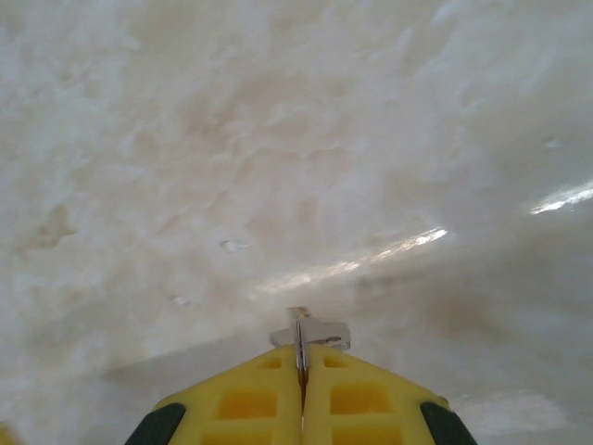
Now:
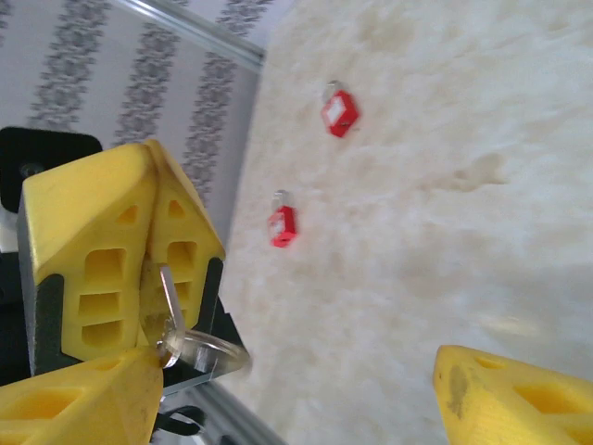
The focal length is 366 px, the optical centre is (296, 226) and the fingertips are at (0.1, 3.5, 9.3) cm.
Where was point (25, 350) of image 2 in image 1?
out of view
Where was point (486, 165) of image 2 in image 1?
[58, 217]
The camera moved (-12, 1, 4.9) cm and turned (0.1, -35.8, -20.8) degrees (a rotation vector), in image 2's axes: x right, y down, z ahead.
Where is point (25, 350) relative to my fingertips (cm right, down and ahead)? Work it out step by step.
Same point in image 1: out of view, so can't triangulate
Estimated depth: about 12.1 cm
Right of the camera: about -9.1 cm
Down from the camera: about 4.2 cm
Offset = (right, down, depth) - fingertips = (-9.1, 4.2, 12.1) - (0.1, 3.5, 9.3) = (-9.2, 0.7, 2.8) cm
Between the fingers? no
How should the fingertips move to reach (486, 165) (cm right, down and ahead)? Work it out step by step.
Same point in image 1: (58, 217)
Lens distortion: small
With the camera's turn undone = (58, 217) rotated by (-0.1, 35.8, 20.8) degrees = (324, 186)
Shift in x = 324 - 486 = -162 px
Pixels from centre = 324 - 296 = 28 px
Depth = (focal length * move right - pixels from centre * move ahead) / shift = (366 * (-12) - 28 * 4.9) / (-162) = (-4392 - 137.2) / (-162) = -4529.2 / (-162) = 28.0 cm
Right of the camera: about 14.7 cm
Down from the camera: about -4.7 cm
Offset = (right, down, depth) - fingertips = (14.7, -4.7, 28.0) - (0.1, 3.5, 9.3) = (14.6, -8.2, 18.7) cm
Between the fingers? no
